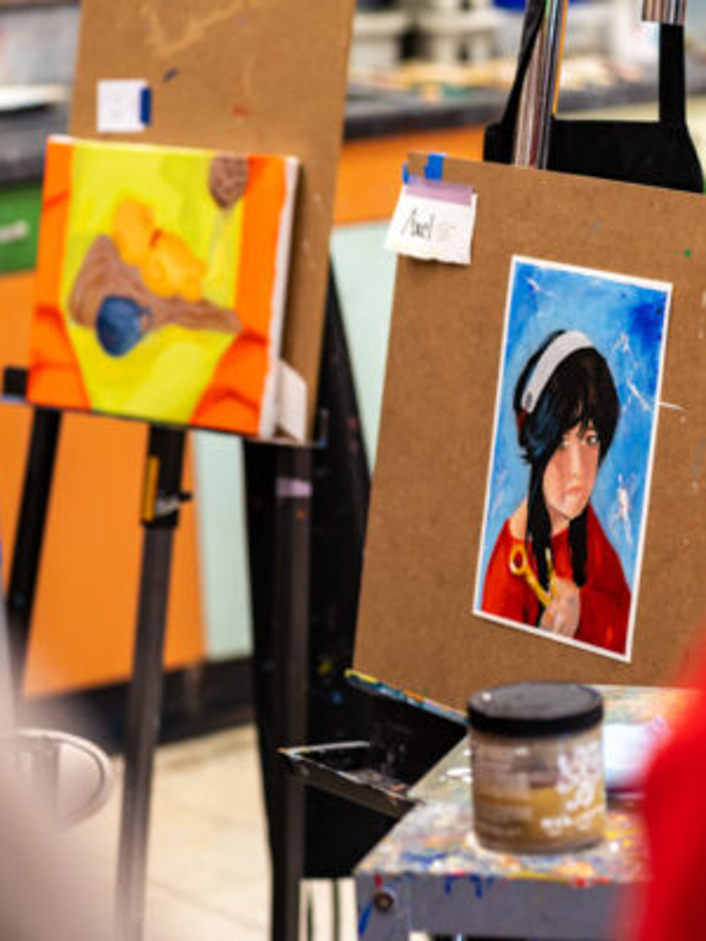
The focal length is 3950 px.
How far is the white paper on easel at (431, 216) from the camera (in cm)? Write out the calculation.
Edge pixels: (392, 216), (474, 227)
Physical span ≈ 6.4 cm
Span in the image = √((474 − 392)² + (227 − 216)²) = 83 px
Depth = focal length × physical span / span in the image = 3950 × 6.4 / 83 = 304.6 cm
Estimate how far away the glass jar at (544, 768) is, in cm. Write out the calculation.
Edge pixels: (536, 681), (536, 854)
Physical span ≈ 11.3 cm
Span in the image = 854 − 681 = 173 px
Depth = focal length × physical span / span in the image = 3950 × 11.3 / 173 = 258.0 cm
